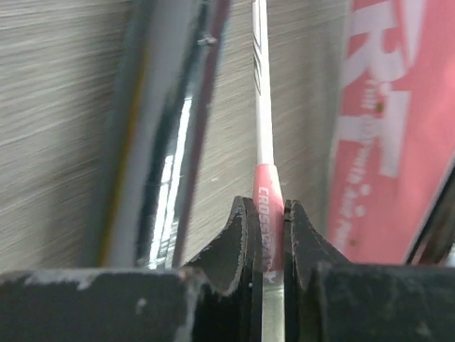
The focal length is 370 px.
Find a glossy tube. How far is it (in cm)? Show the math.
Location: (164, 84)
Opposite edges: (116, 89), (208, 108)
Size in pixels = √((208 − 116)² + (108 − 89)²) = 94 px
True size ≈ 6.2 cm
Depth = focal length × true size ÷ size in pixels = 370 × 6.2 ÷ 94 = 24.4 cm
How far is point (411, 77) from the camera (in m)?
0.379
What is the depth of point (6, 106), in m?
0.216
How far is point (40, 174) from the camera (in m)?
0.231
